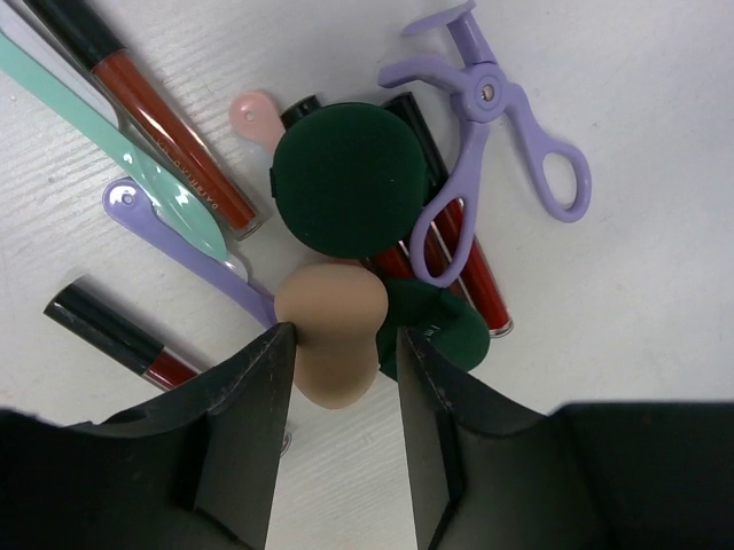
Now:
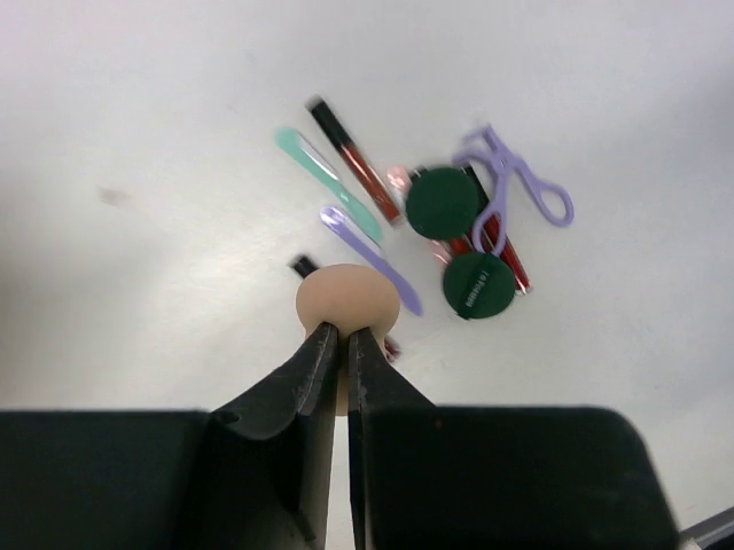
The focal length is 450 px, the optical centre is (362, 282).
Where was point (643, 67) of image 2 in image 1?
out of view
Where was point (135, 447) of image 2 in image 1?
on the gripper
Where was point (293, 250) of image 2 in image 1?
[55, 273]
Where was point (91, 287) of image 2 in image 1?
out of view
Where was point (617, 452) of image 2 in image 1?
on the gripper
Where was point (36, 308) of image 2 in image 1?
out of view
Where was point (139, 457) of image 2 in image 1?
on the gripper
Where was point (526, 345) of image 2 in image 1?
hidden
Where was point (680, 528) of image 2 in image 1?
on the gripper
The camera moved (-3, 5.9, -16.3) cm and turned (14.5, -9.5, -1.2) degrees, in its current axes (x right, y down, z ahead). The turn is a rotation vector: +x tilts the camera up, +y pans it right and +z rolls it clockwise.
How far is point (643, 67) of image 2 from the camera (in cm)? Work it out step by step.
Same point in image 1: out of view, so can't triangulate
Depth ≈ 32.0 cm
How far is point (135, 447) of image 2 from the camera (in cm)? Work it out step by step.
Same point in image 1: it moves with the camera, so can't triangulate
Depth ≈ 3.3 cm
